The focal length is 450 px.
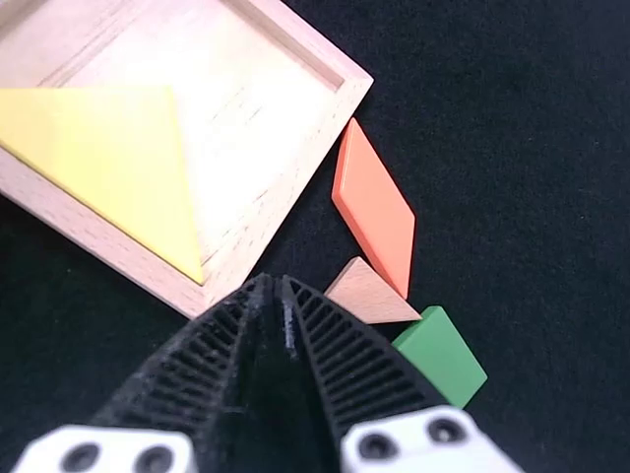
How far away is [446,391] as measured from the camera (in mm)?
165

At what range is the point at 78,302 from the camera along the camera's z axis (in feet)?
0.457

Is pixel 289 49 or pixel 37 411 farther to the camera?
pixel 289 49

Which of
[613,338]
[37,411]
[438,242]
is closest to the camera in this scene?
[37,411]

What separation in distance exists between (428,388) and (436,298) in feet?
0.337

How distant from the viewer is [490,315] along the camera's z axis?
7.67 inches

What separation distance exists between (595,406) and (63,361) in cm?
22.1

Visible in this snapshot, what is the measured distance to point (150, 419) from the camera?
3.23 inches

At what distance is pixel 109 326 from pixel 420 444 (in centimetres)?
10.5

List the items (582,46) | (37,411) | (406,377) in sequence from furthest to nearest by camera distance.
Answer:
1. (582,46)
2. (37,411)
3. (406,377)

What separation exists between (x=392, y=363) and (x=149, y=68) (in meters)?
0.133

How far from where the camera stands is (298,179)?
0.168 m

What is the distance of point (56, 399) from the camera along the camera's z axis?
0.132m

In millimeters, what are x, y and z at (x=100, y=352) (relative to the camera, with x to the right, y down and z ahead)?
(-64, 38, 138)

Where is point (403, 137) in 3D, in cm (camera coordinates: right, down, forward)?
(4.2, -4.1, 20.0)

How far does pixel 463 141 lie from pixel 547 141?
5.5cm

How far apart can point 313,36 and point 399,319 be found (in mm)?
118

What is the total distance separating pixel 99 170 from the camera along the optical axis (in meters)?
0.144

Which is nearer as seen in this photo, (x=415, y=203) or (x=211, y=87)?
(x=211, y=87)

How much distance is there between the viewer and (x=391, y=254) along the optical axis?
175 mm

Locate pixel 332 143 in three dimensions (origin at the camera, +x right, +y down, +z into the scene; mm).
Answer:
(9, -34, 176)

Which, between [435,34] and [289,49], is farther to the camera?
[435,34]

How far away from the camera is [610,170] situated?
0.246m
